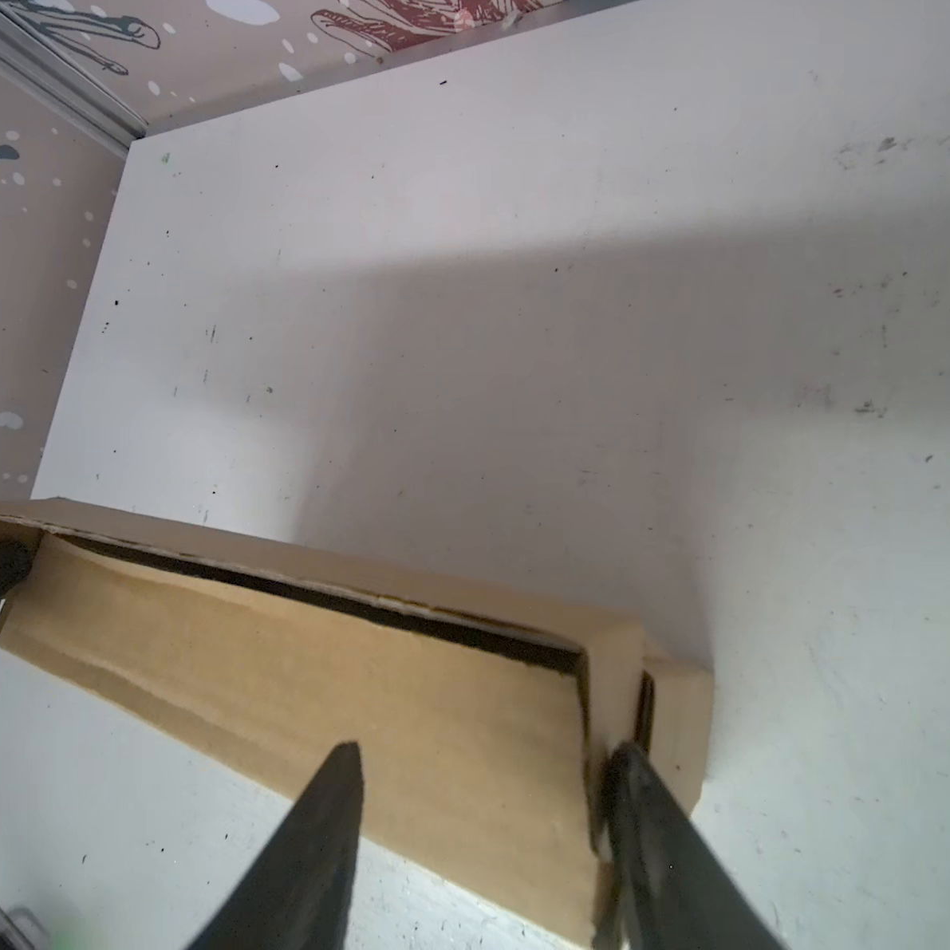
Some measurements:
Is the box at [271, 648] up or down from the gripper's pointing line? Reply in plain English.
You'd move down.
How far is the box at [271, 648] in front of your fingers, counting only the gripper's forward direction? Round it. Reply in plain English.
0.06 meters or so.
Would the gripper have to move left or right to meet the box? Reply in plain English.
That's left.
